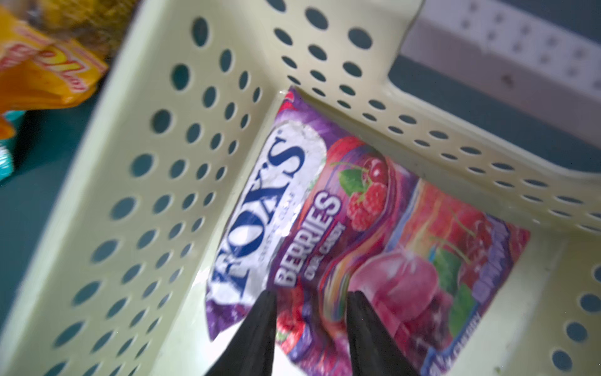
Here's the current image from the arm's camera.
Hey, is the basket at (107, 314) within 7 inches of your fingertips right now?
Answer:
yep
